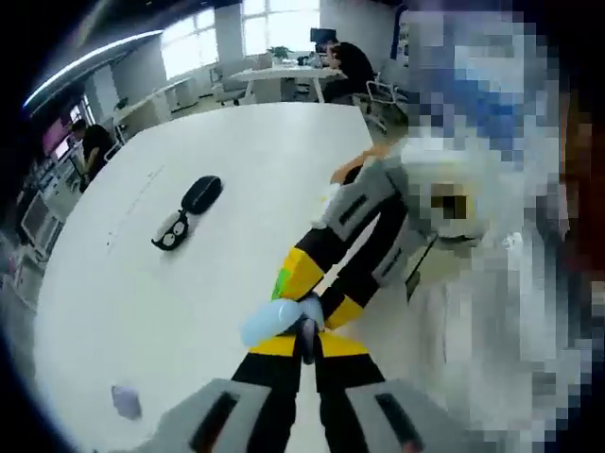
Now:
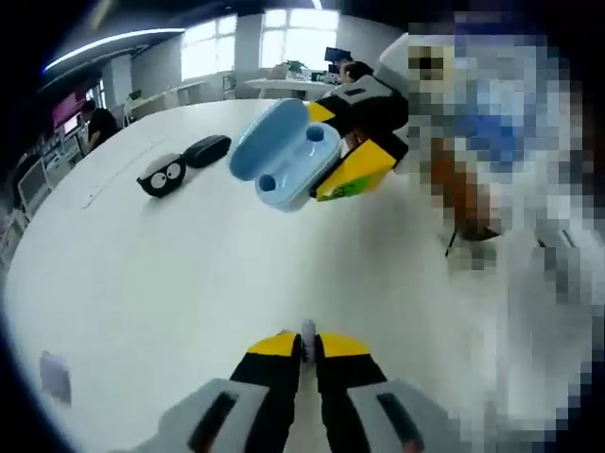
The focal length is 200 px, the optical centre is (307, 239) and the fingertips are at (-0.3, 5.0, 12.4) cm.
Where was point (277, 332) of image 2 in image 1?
[279, 333]
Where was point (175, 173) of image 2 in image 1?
[180, 229]
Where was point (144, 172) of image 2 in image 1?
[156, 234]
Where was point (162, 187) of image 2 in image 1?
[172, 243]
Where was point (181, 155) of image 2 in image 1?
[181, 210]
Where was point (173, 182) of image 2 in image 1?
[180, 236]
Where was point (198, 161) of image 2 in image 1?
[197, 208]
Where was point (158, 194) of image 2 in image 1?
[170, 249]
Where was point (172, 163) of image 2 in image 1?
[176, 223]
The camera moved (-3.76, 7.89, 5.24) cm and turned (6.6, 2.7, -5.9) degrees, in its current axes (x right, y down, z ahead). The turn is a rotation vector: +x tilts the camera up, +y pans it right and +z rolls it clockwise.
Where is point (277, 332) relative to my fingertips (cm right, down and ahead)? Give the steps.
Same point in image 1: (279, 333)
Lens distortion: too large to triangulate
Estimated depth ≈ 12.8 cm
Right of the camera ≈ -2.1 cm
Down from the camera ≈ 6.6 cm
Offset = (right, down, depth) - fingertips = (-2.1, 6.6, 12.8) - (-0.3, 5.0, 12.4) = (-1.8, 1.6, 0.4) cm
Between the fingers? maybe
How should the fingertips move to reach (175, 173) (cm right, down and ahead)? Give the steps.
Same point in image 1: (180, 229)
Lens distortion: too large to triangulate
Estimated depth ≈ 20.7 cm
Right of the camera ≈ -17.1 cm
Down from the camera ≈ -8.6 cm
Offset = (right, down, depth) - fingertips = (-17.1, -8.6, 20.7) - (-0.3, 5.0, 12.4) = (-16.8, -13.6, 8.3) cm
Between the fingers? no
